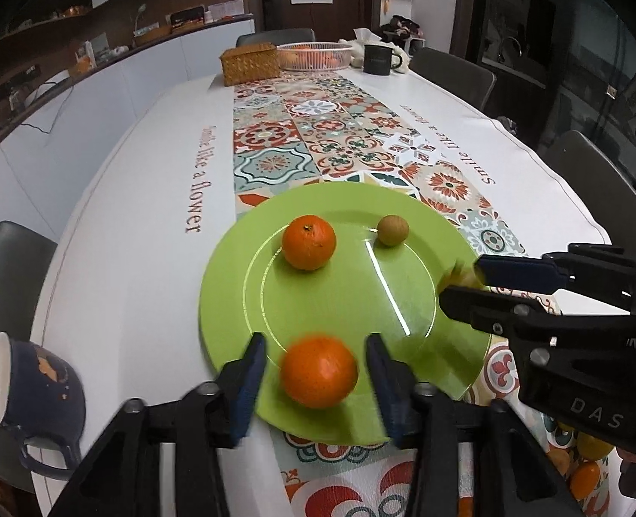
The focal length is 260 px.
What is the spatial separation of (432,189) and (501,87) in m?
2.21

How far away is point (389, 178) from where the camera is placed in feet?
0.95

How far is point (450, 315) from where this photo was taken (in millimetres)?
119

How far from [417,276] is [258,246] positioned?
0.429 feet

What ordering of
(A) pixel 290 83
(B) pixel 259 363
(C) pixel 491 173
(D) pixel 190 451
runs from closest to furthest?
(D) pixel 190 451 < (B) pixel 259 363 < (C) pixel 491 173 < (A) pixel 290 83

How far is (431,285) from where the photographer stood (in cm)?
19.6

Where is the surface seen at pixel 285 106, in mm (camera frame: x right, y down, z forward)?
(-61, -295, 447)

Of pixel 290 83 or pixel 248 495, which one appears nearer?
pixel 248 495

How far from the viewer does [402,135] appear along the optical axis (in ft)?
1.20

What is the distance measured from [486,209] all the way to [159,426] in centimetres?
34.3

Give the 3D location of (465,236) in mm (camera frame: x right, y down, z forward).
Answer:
(149, -24, 237)

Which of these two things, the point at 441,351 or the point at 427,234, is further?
the point at 427,234

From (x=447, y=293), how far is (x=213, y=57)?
185.8 cm

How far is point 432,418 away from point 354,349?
11.2 cm

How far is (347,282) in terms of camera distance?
20.0cm

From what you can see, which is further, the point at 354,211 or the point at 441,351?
the point at 354,211

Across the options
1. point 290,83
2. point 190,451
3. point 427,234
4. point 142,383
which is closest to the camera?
point 190,451

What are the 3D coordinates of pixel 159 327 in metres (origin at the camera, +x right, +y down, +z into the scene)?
(-0.129, 0.055, 0.182)

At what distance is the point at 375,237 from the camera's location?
0.23 meters

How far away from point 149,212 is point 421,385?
32.2 cm

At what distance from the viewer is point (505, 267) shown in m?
0.12

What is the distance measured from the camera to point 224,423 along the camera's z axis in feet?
0.21

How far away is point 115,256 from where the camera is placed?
0.752 feet
